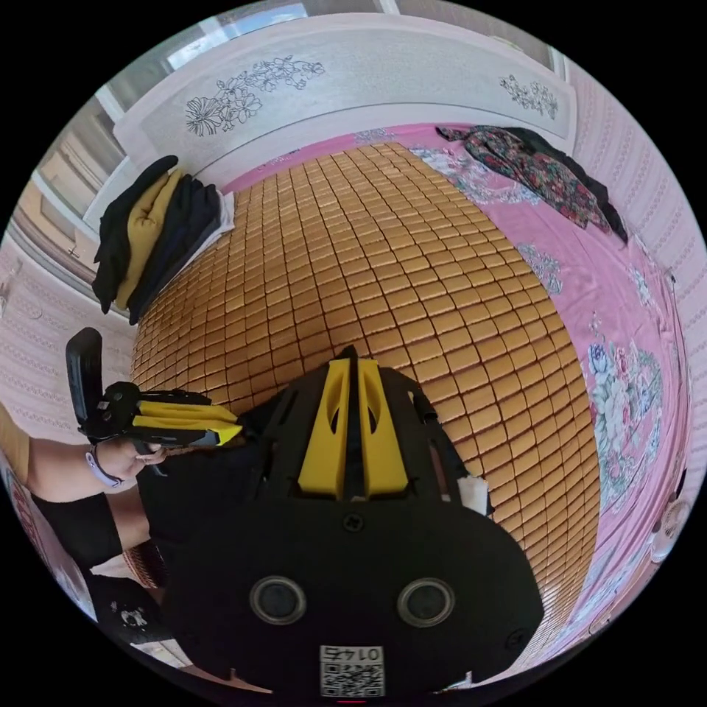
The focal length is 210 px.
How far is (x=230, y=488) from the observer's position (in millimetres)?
287

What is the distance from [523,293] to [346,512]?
1.404ft

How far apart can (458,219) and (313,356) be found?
41.3 cm

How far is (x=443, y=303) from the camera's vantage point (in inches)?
12.21

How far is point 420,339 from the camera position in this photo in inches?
11.96

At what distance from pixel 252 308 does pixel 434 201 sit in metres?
0.46

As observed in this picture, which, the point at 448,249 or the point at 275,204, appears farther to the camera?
the point at 275,204

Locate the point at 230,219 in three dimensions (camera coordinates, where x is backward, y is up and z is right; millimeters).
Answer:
(-455, 413, -366)

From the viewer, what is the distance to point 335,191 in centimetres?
42.1

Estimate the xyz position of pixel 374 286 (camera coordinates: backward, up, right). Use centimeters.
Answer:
(-33.5, 12.4, 3.3)

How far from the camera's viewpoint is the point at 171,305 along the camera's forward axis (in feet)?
1.42

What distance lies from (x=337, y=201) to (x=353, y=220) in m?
0.09

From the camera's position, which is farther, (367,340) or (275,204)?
(275,204)

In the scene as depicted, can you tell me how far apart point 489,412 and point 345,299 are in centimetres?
29.0

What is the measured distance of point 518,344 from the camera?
0.27m

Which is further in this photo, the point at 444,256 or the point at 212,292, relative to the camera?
the point at 212,292

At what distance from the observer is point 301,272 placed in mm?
368

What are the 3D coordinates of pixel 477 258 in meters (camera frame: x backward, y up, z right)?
(-0.320, 0.190, 0.230)

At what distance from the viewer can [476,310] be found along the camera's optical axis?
29.9 centimetres

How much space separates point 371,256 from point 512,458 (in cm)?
41.6

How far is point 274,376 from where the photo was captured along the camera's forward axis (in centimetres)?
32.6
